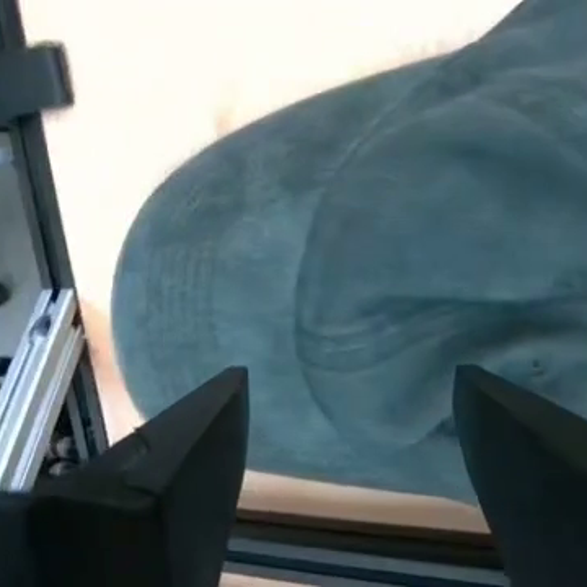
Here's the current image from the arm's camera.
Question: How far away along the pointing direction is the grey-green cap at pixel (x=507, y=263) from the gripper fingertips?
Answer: Roughly 4.4 cm.

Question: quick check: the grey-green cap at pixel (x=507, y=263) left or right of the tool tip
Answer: Right.

